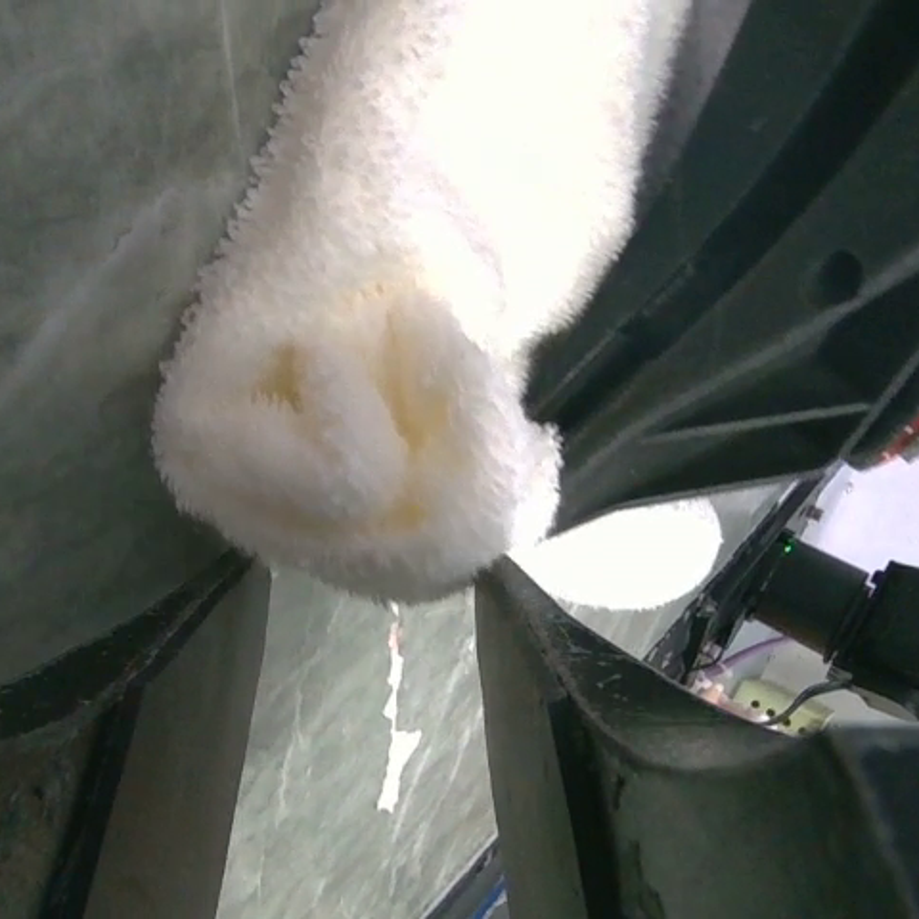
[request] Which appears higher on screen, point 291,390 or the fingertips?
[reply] point 291,390
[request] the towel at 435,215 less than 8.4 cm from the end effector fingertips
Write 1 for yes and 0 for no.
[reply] 1
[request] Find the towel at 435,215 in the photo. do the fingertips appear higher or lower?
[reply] lower
